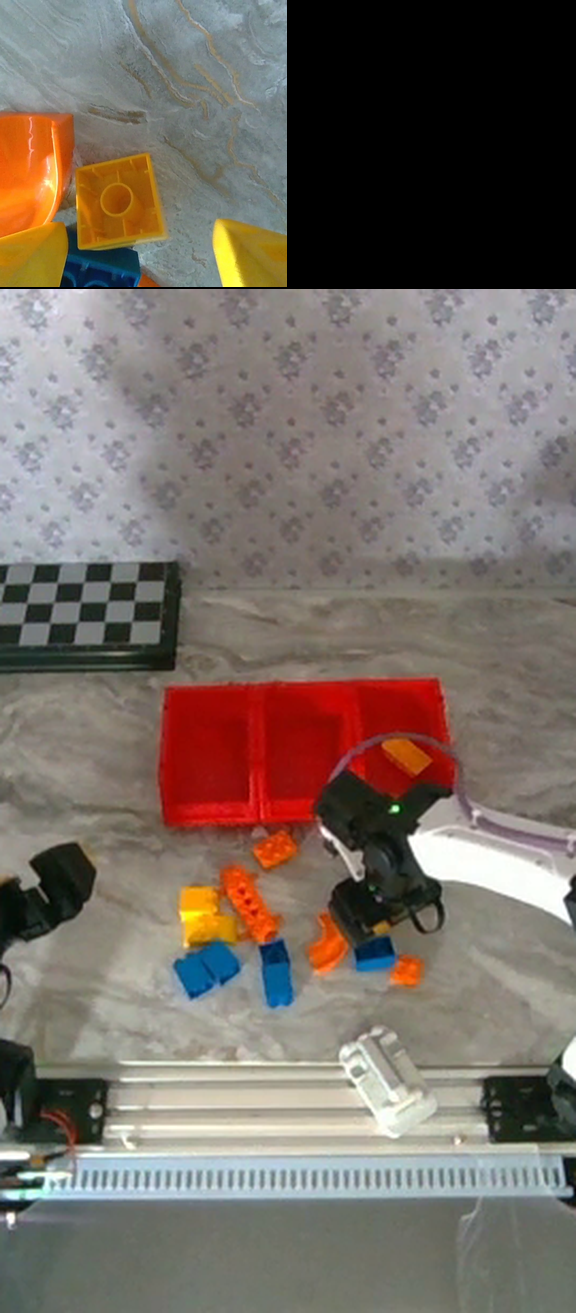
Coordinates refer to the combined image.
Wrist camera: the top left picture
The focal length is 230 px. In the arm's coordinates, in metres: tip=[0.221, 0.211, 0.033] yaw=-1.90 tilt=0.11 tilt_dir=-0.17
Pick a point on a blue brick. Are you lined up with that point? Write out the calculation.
Blue brick: at (102, 270)
Spot straight below the gripper: (140, 232)
Error right in the image ~ -0.019 m
Error up in the image ~ -0.025 m
Image right, in the arm's axes = (cos(yaw), sin(yaw)) = (cos(-1.90), sin(-1.90)) = (-0.323, -0.946)
Image up, in the arm's axes = (-sin(yaw), cos(yaw)) = (0.946, -0.323)
Move = error right * image right + error up * image up = -0.019 * (-0.323, -0.946) + (-0.025) * (0.946, -0.323) = (-0.018, 0.026) m
Goal = tip + move = (0.221, 0.211) + (-0.018, 0.026) = (0.203, 0.237) m
Length of the move = sqrt((-0.018)**2 + 0.026**2) = 0.032 m
Lined up (within 0.02 m)? 0.032 >= 0.02, so no
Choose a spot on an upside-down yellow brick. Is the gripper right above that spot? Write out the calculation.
Upside-down yellow brick: at (120, 200)
Spot straight below the gripper: (140, 232)
Error right in the image ~ -0.009 m
Error up in the image ~ 0.010 m
Image right, in the arm's axes = (cos(yaw), sin(yaw)) = (cos(-1.90), sin(-1.90)) = (-0.323, -0.946)
Image up, in the arm's axes = (-sin(yaw), cos(yaw)) = (0.946, -0.323)
Move = error right * image right + error up * image up = -0.009 * (-0.323, -0.946) + 0.010 * (0.946, -0.323) = (0.012, 0.005) m
Goal = tip + move = (0.221, 0.211) + (0.012, 0.005) = (0.233, 0.216) m
Length of the move = sqrt(0.012**2 + 0.005**2) = 0.013 m
Lined up (within 0.02 m)? 0.013 < 0.02, so yes
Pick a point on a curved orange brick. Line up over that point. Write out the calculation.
Curved orange brick: at (12, 173)
Spot straight below the gripper: (140, 232)
Error right in the image ~ -0.055 m
Error up in the image ~ 0.021 m
Image right, in the arm's axes = (cos(yaw), sin(yaw)) = (cos(-1.90), sin(-1.90)) = (-0.323, -0.946)
Image up, in the arm's axes = (-sin(yaw), cos(yaw)) = (0.946, -0.323)
Move = error right * image right + error up * image up = -0.055 * (-0.323, -0.946) + 0.021 * (0.946, -0.323) = (0.038, 0.045) m
Goal = tip + move = (0.221, 0.211) + (0.038, 0.045) = (0.259, 0.256) m
Length of the move = sqrt(0.038**2 + 0.045**2) = 0.059 m
Lined up before the move (within 0.02 m)? 0.059 >= 0.02, so no
